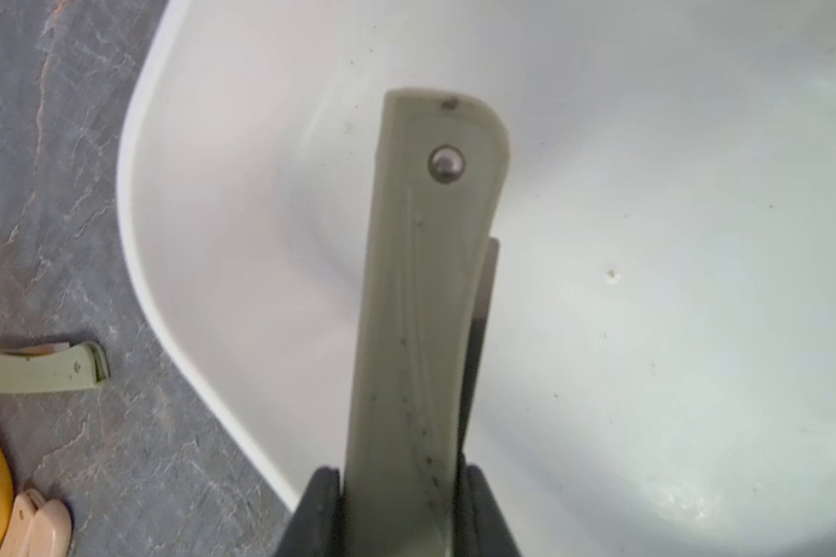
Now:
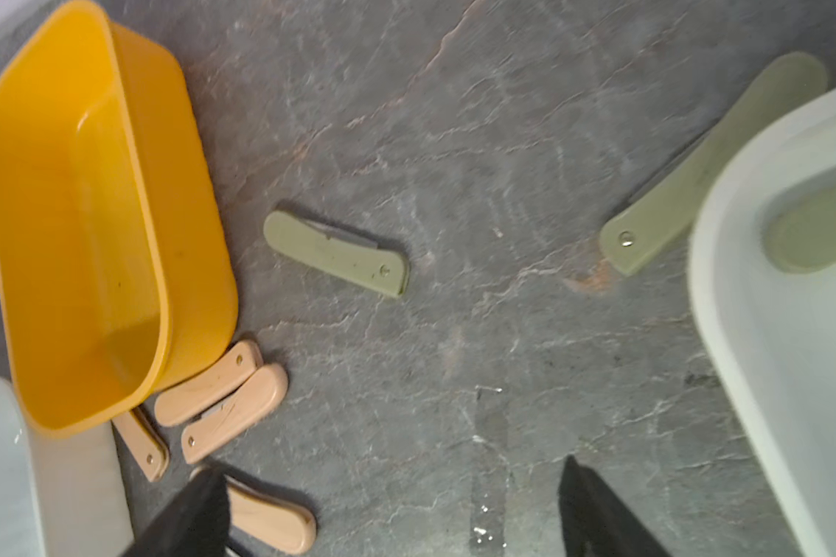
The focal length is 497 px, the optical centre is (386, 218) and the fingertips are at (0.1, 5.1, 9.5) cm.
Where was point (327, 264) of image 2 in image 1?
[40, 384]
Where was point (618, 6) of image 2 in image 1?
[134, 19]
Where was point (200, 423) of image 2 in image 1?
out of view
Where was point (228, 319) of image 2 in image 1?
out of view
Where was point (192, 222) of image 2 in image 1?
out of view
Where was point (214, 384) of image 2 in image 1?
[13, 549]
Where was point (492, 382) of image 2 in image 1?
[200, 423]
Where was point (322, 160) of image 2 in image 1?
[6, 284]
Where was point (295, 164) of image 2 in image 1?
out of view
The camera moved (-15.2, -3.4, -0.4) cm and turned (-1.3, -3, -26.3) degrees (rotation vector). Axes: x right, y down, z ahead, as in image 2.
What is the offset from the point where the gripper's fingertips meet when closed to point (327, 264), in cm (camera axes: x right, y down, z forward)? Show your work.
Same point in image 1: (40, 384)
Lens distortion: small
Corrected for the turn = (40, 384) rotated by (1.3, 3, 26.3) degrees = (45, 209)
Disparity in x = 45 − 327 = -282 px
Pixels from centre = 45 − 386 = -341 px
Depth = (focal length × move right − pixels from centre × move ahead) / disparity = (497 × (-15.2) − (-341) × (-0.4)) / (-282) = (-7554.4 − 136.4) / (-282) = -7690.8 / (-282) = 27.3 cm
Right of the camera ≈ -3.2 cm
Down from the camera ≈ 2.3 cm
From the fingertips = (right, down, depth) − fingertips = (-3.2, 2.3, 27.3) − (0.1, 5.1, 9.5) = (-3.3, -2.8, 17.8) cm
Would closing now pinch that exact spot? no
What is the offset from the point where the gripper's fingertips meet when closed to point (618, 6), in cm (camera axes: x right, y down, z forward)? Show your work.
Same point in image 1: (134, 19)
Lens distortion: small
Corrected for the turn = (134, 19) rotated by (1.3, 3, 26.3) degrees = (277, -75)
Disparity in x = 277 − 618 = -341 px
Pixels from centre = 277 − 386 = -109 px
Depth = (focal length × move right − pixels from centre × move ahead) / disparity = (497 × (-15.2) − (-109) × (-0.4)) / (-341) = (-7554.4 − 43.6) / (-341) = -7598 / (-341) = 22.3 cm
Right of the camera ≈ 10.4 cm
Down from the camera ≈ -8.9 cm
From the fingertips = (right, down, depth) − fingertips = (10.4, -8.9, 22.3) − (0.1, 5.1, 9.5) = (10.3, -14.0, 12.8) cm
Would closing now pinch that exact spot? no
